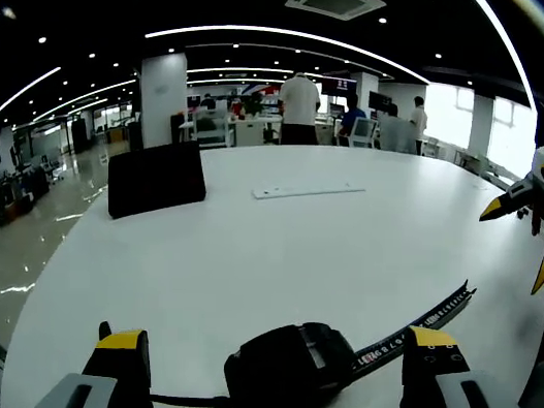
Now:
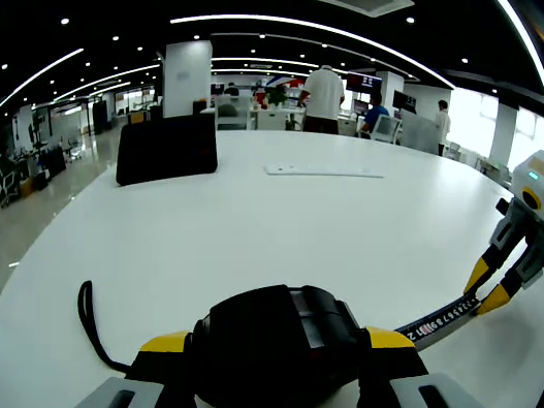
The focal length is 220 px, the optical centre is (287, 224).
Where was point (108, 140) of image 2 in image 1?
[89, 159]
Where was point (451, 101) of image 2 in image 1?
[427, 97]
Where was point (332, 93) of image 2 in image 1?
[308, 100]
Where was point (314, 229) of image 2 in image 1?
[307, 254]
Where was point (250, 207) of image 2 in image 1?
[245, 236]
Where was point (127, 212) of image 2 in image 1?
[127, 249]
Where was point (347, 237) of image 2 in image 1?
[338, 258]
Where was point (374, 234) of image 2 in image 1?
[362, 253]
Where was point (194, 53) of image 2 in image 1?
[170, 66]
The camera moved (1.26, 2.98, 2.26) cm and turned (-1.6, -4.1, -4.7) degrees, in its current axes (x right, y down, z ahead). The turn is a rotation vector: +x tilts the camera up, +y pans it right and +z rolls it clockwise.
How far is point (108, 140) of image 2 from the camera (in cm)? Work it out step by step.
In image 1: (89, 159)
Lens distortion: too large to triangulate
Depth ≈ 332.7 cm
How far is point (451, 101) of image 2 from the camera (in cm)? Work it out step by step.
In image 1: (427, 97)
Lens distortion: too large to triangulate
Depth ≈ 397.9 cm
